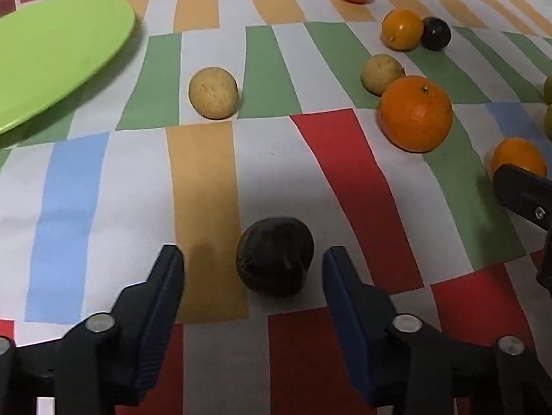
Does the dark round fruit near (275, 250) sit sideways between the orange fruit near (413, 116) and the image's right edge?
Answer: No.
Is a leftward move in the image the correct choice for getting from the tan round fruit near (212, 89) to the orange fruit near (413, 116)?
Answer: No.
